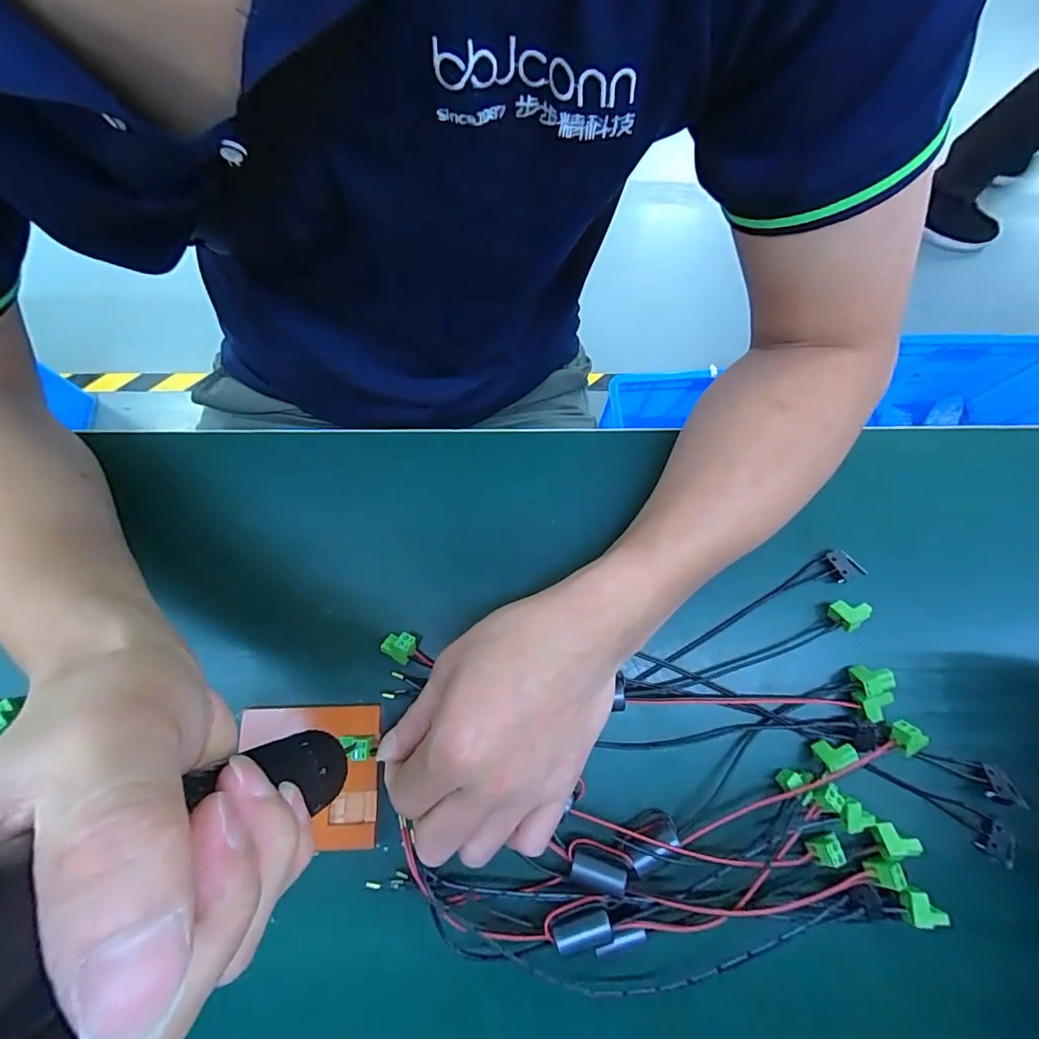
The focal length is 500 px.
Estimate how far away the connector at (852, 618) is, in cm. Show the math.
Opposite edges: (825, 610), (871, 615)
Physical size ≈ 2.8 cm
Size in the image = sqrt((871 - 825)^2 + (615 - 610)^2) = 46 px
Depth = focal length * physical size / size in the image = 500 * 2.8 / 46 = 30.4 cm
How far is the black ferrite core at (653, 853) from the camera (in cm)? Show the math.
Opposite edges: (650, 810), (650, 872)
Physical size ≈ 3.4 cm
Size in the image = 872 - 810 = 62 px
Depth = focal length * physical size / size in the image = 500 * 3.4 / 62 = 27.4 cm
